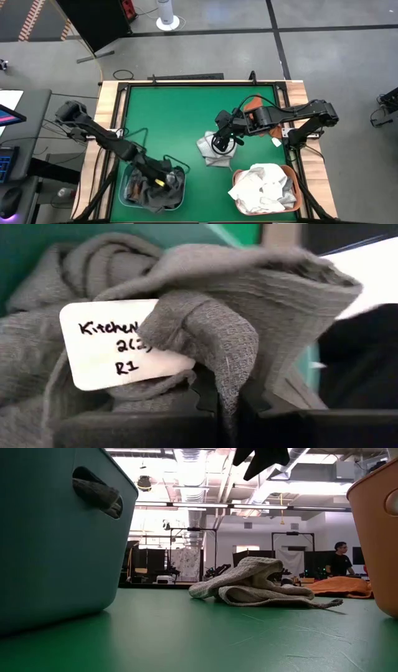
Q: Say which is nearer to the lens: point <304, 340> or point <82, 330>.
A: Point <82, 330>
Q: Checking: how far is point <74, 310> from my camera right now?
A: 8.5 cm
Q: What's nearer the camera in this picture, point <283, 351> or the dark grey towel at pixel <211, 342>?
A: The dark grey towel at pixel <211, 342>
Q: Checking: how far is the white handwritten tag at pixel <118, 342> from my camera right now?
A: 9.2 cm
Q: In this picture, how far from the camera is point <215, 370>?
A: 8.6 cm
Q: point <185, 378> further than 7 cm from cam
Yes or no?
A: Yes
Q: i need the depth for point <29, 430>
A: 10.2 cm
